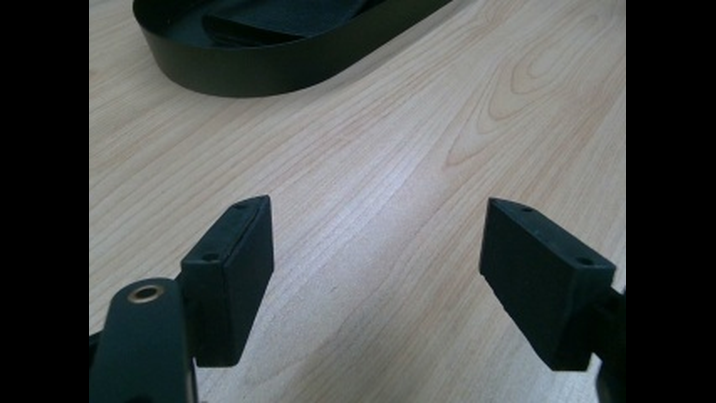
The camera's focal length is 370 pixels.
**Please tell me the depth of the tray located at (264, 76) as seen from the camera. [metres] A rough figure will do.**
0.20

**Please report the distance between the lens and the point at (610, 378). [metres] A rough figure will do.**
0.07

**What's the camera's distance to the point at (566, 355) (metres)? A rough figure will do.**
0.07

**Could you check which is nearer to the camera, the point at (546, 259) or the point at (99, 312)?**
point at (546, 259)

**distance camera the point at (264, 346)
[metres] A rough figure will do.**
0.13

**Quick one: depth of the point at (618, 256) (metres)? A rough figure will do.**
0.15

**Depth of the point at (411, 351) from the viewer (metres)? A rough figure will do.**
0.13

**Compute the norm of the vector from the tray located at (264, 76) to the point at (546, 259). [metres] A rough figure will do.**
0.18

